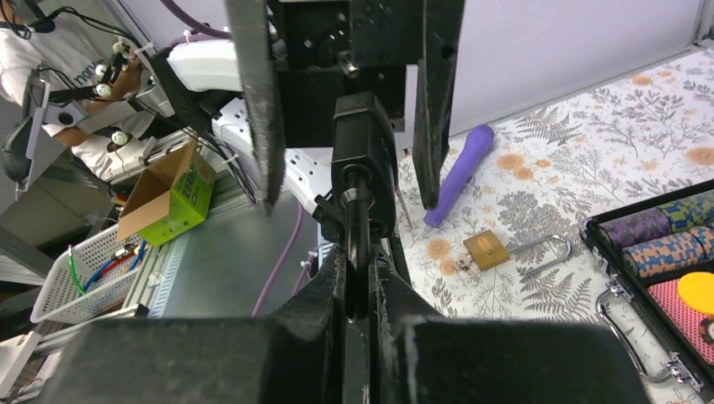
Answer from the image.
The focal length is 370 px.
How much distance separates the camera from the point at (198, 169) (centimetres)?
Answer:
92.0
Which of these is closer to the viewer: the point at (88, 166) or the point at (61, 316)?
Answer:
point at (61, 316)
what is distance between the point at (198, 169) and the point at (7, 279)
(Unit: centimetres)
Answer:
174.6
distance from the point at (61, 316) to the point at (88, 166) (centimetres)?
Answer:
67.0
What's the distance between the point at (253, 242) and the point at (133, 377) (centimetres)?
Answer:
75.3
